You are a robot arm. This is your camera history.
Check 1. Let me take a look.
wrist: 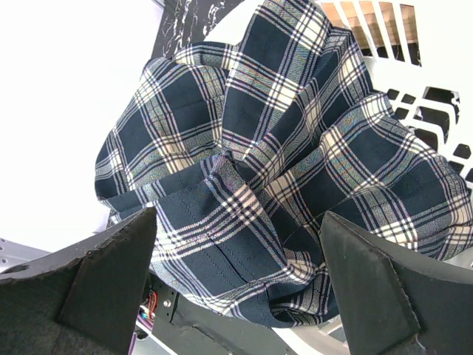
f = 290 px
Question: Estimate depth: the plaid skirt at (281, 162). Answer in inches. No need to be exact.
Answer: Estimated at 12 inches.

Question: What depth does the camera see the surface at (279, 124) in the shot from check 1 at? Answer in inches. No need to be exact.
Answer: Estimated at 11 inches.

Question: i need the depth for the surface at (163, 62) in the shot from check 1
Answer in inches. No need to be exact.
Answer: 15 inches or so.

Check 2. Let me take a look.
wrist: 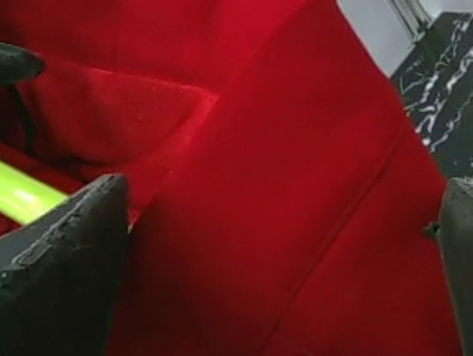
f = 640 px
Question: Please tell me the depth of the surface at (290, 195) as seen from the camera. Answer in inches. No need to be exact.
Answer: Around 6 inches.

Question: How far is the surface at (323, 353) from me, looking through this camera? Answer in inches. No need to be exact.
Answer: 6 inches.

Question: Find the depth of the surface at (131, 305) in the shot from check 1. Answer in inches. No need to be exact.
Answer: About 5 inches.

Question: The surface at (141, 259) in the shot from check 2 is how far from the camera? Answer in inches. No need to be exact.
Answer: 6 inches, roughly.

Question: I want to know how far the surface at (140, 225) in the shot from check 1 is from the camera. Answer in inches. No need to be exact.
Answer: It's roughly 5 inches from the lens.

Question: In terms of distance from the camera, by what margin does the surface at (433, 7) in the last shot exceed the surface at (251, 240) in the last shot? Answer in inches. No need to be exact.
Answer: That's about 32 inches.

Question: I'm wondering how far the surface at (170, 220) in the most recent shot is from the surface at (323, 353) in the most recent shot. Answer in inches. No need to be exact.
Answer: About 2 inches, straight-line.

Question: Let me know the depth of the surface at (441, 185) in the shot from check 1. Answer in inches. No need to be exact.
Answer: Roughly 11 inches.

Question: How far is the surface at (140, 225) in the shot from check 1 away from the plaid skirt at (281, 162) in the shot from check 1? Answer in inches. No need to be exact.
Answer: Somewhere around 8 inches.

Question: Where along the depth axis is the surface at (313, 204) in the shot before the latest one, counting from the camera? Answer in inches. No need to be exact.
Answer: Estimated at 13 inches.

